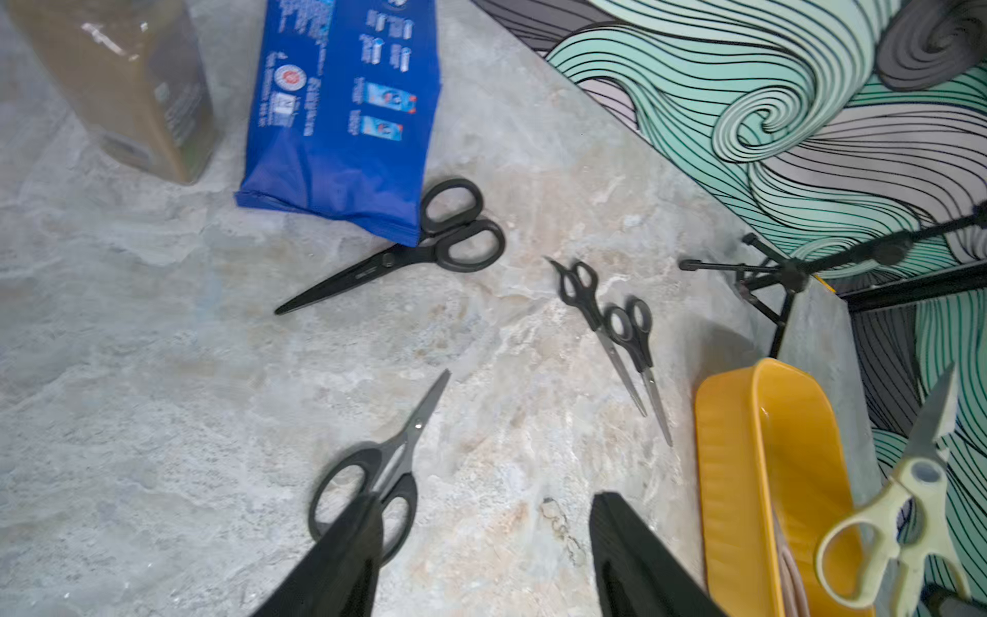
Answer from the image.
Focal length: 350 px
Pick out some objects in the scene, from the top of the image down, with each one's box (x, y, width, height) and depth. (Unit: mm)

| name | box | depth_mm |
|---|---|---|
| blue plastic packet | [235, 0, 206, 246] | 221 |
| brown bottle | [4, 0, 212, 184] | 134 |
| black scissors | [275, 178, 231, 137] | 267 |
| black tripod | [679, 202, 308, 156] | 393 |
| black-handled scissors | [546, 258, 101, 158] | 320 |
| black-handled scissors | [604, 296, 68, 150] | 338 |
| yellow plastic container | [696, 358, 178, 259] | 413 |
| black-handled scissors | [308, 370, 142, 194] | 211 |

